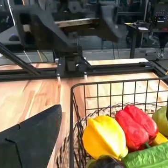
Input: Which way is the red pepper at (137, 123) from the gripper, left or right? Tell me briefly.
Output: Looks like right.
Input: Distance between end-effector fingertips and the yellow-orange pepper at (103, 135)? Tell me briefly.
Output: About 15.5 centimeters straight-line.
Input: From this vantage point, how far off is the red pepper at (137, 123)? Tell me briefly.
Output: About 27.1 centimeters.
